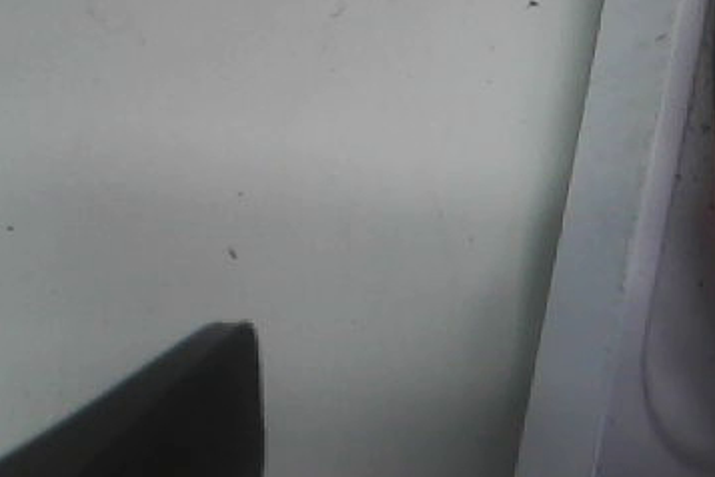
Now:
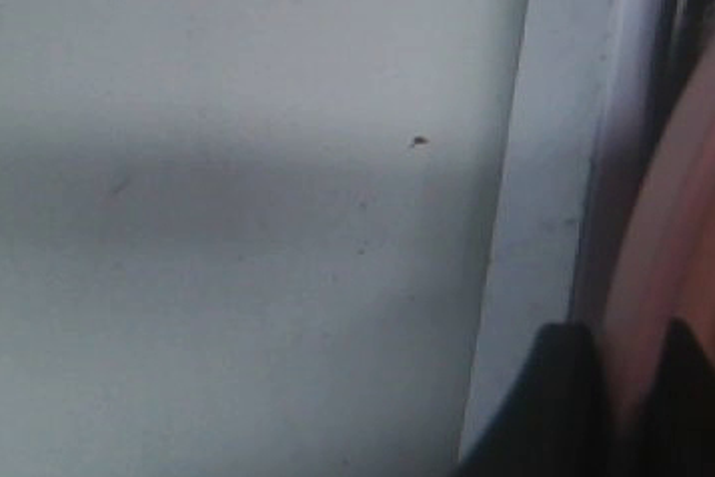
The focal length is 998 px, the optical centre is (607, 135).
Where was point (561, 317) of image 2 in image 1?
[652, 100]
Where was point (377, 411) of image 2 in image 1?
[493, 203]
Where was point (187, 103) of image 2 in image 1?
out of view
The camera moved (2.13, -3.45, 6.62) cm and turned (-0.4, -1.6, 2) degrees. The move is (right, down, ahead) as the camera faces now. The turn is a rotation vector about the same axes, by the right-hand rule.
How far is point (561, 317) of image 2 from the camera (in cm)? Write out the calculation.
Same point in image 1: (652, 100)
Lens distortion: small
Without the rotation = (652, 100) rotated by (0.4, 1.6, -2) degrees = (679, 91)
Parallax in y = 91 − 317 = -226 px
Pixels from centre = 91 − 135 = -44 px
Depth = (focal length × move down − pixels from centre × move ahead) / parallax = (998 × (-3.45) − (-44) × 6.62) / (-226) = (-3443.1 − (-291.28)) / (-226) = -3151.82 / (-226) = 13.9 cm
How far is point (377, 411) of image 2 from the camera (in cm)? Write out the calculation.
Same point in image 1: (493, 203)
Lens distortion: small
Without the rotation = (493, 203) rotated by (0.4, 1.6, -2) degrees = (524, 199)
Parallax in y = 199 − 411 = -212 px
Pixels from centre = 199 − 135 = 64 px
Depth = (focal length × move down − pixels from centre × move ahead) / parallax = (998 × (-3.45) − 64 × 6.62) / (-212) = (-3443.1 − 423.68) / (-212) = -3866.78 / (-212) = 18.2 cm
